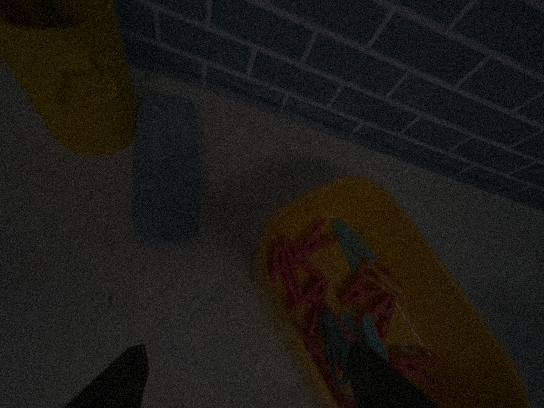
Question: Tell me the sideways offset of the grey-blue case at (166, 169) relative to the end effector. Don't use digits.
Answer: Left by three inches.

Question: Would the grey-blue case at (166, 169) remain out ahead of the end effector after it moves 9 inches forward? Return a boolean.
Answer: False

